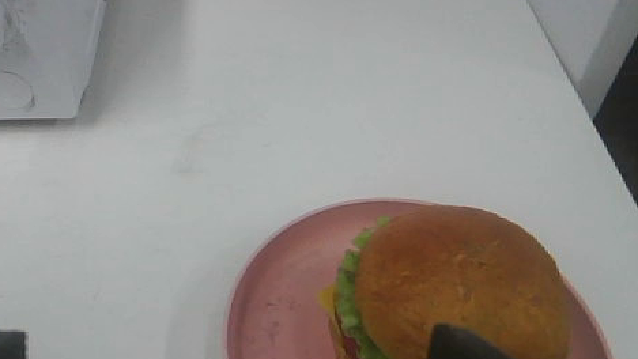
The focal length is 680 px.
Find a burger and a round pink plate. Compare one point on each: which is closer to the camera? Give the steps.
Burger: at (457, 290), depth ≈ 31.2 cm
Round pink plate: at (287, 351), depth ≈ 40.2 cm
Depths: 31.2 < 40.2
Closer: burger
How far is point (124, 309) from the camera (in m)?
0.427
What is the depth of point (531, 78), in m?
0.563
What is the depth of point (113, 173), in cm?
50.4
